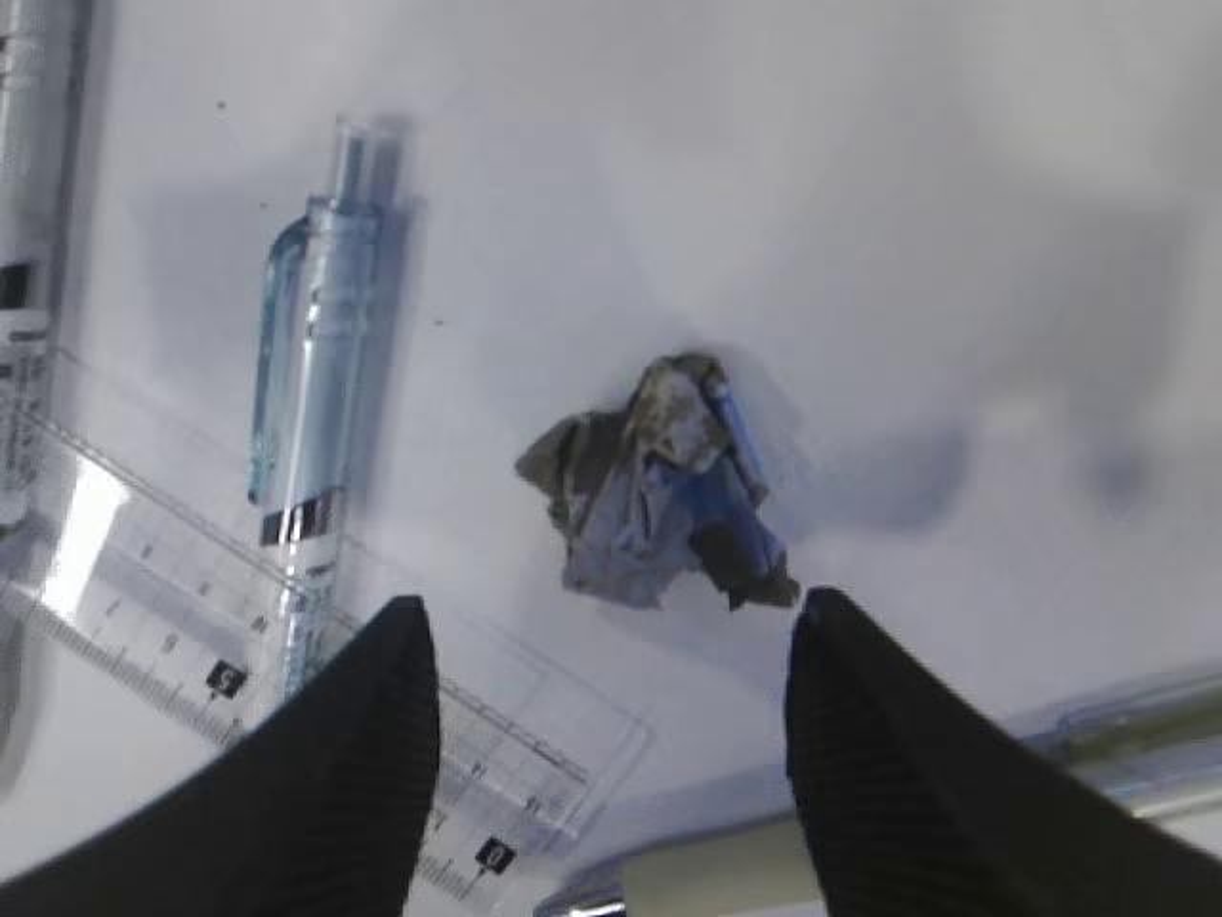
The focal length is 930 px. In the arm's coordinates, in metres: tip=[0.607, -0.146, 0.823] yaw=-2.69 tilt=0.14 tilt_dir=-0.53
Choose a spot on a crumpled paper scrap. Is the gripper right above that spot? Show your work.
Crumpled paper scrap: at (657, 484)
Going straight down, the gripper lands at: (610, 582)
Error right in the picture ≈ 0.007 m
Error up in the picture ≈ 0.013 m
Picture right, in the arm's axes = (cos(yaw), sin(yaw)) = (cos(-2.69), sin(-2.69)) = (-0.900, -0.436)
Picture up, in the arm's axes = (-sin(yaw), cos(yaw)) = (0.436, -0.900)
Move = error right × picture right + error up × picture up = 0.007 × (-0.900, -0.436) + 0.013 × (0.436, -0.900) = (-0.001, -0.015) m
Goal = tip + move = (0.607, -0.146) + (-0.001, -0.015) = (0.606, -0.161) m
Distance to move = √((-0.001)² + (-0.015)²) = 0.015 m
Lined up (within 0.02 m)? 0.015 < 0.02, so yes
